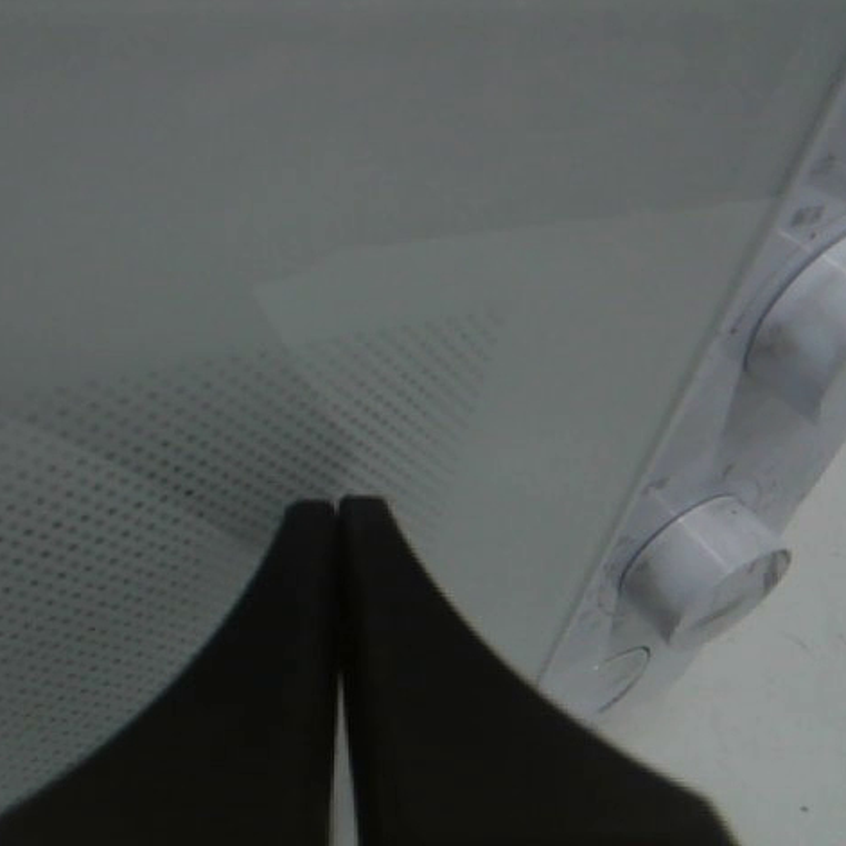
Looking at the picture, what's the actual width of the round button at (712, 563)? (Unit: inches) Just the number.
1.4
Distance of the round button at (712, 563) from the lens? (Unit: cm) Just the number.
20.1
